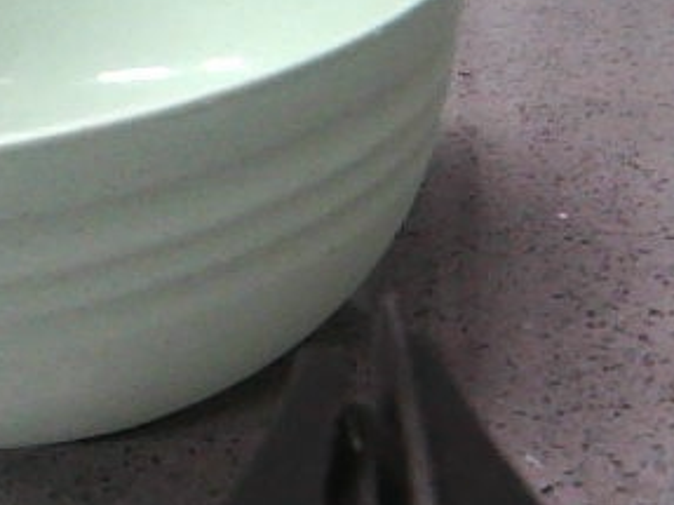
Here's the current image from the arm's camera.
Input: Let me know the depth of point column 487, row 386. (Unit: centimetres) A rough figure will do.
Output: 27 cm
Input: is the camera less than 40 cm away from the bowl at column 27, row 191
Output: Yes
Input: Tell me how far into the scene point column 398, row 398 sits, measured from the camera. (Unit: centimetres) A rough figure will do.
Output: 10 cm
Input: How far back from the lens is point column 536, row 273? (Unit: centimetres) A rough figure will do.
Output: 30 cm
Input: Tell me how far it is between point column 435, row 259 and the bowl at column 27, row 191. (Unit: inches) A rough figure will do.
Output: 6 in
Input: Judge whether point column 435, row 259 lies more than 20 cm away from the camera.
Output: Yes
